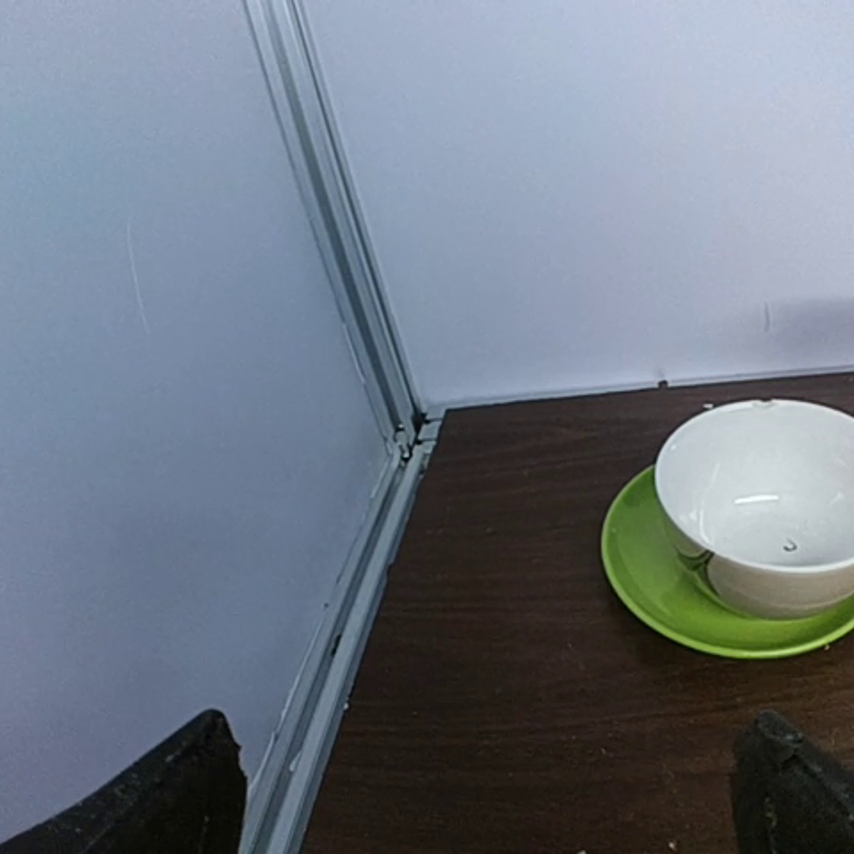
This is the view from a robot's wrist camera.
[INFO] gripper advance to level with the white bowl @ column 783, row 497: 18 centimetres
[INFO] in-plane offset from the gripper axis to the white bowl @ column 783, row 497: right: 15 centimetres and down: 5 centimetres
